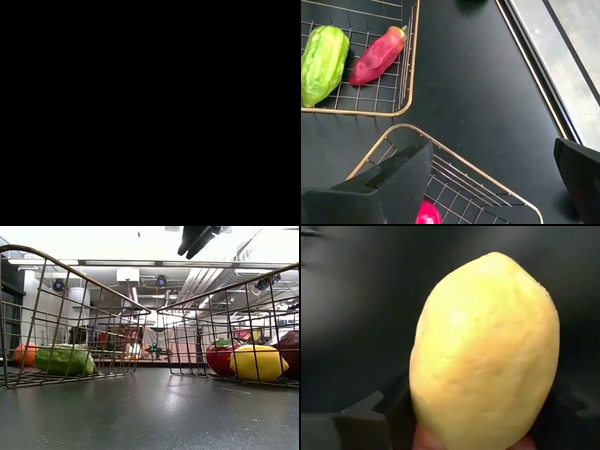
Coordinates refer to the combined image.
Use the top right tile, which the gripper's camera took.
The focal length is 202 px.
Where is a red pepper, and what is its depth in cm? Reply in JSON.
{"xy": [377, 55], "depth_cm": 32.9}
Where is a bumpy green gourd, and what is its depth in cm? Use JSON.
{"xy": [321, 62], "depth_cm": 28.6}
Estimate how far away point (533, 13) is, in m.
1.841
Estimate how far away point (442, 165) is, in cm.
34.9
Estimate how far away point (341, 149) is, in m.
0.307
